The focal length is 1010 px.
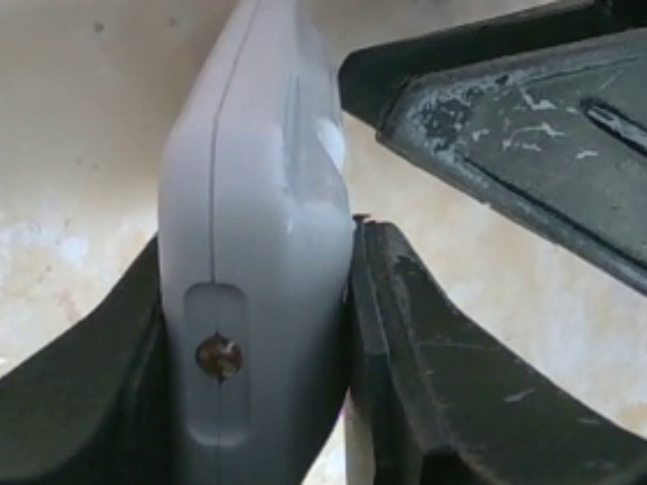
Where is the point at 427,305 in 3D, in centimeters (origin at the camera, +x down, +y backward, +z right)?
(0.7, -12.0, 1.2)

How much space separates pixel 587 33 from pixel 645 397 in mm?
229

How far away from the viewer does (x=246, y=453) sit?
0.364ft

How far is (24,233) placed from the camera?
0.659ft

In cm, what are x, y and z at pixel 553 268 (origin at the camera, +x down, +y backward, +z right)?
(0.8, -34.4, 7.6)

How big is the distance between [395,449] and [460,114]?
0.090 m

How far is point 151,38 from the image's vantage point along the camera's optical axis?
20.9 centimetres

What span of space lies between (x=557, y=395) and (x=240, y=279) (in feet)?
0.109

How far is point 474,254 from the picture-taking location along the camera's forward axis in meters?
0.310

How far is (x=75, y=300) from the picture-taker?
0.701 ft

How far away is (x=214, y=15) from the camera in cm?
22.0

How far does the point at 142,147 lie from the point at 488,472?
0.515 feet

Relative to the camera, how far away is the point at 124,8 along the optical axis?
0.203 meters

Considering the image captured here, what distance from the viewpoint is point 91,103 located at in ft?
0.668

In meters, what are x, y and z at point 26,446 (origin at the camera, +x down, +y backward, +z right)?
(0.015, -0.075, -0.022)

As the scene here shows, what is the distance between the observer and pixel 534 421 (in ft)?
0.284
